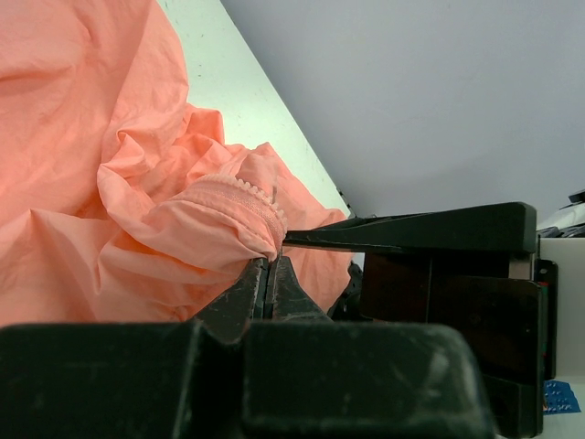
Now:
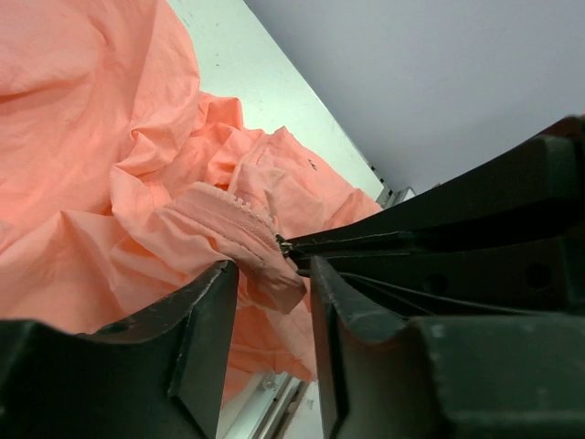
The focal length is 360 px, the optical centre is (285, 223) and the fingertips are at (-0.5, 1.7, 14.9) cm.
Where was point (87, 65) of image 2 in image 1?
[69, 58]
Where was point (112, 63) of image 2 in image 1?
[95, 60]
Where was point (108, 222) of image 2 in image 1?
[85, 224]
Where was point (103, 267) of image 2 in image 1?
[78, 272]
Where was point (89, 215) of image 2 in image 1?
[62, 216]
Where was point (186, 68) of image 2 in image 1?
[175, 74]
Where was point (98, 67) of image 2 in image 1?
[80, 62]
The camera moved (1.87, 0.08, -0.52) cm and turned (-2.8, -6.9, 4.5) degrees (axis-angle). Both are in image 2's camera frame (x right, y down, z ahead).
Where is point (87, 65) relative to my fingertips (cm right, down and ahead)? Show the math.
Same point in image 1: (69, 58)
Lens distortion: small
Without the rotation = (69, 58) rotated by (2.8, 6.9, -4.5) degrees = (108, 63)
Shift in x = 108 - 87 = 21 px
Pixels from centre = 108 - 285 = -177 px
Depth = (focal length * move right - pixels from centre * move ahead) / shift = (360 * 1.87 - (-177) * (-0.52)) / 21 = (673.2 - 92.04) / 21 = 581.16 / 21 = 27.7 cm
Right of the camera ≈ -15.5 cm
Down from the camera ≈ -12.3 cm
Offset = (right, down, depth) - fingertips = (-15.5, -12.3, 27.7) - (-0.5, 1.7, 14.9) = (-15.0, -14.0, 12.8) cm
Between the fingers? no
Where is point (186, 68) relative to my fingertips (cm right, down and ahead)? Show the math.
Same point in image 1: (175, 74)
Lens distortion: small
Without the rotation = (175, 74) rotated by (2.8, 6.9, -4.5) degrees = (207, 65)
Shift in x = 207 - 186 = 21 px
Pixels from centre = 207 - 285 = -78 px
Depth = (focal length * move right - pixels from centre * move ahead) / shift = (360 * 1.87 - (-78) * (-0.52)) / 21 = (673.2 - 40.56) / 21 = 632.64 / 21 = 30.1 cm
Right of the camera ≈ -8.4 cm
Down from the camera ≈ -13.1 cm
Offset = (right, down, depth) - fingertips = (-8.4, -13.1, 30.1) - (-0.5, 1.7, 14.9) = (-7.9, -14.8, 15.2) cm
Between the fingers? no
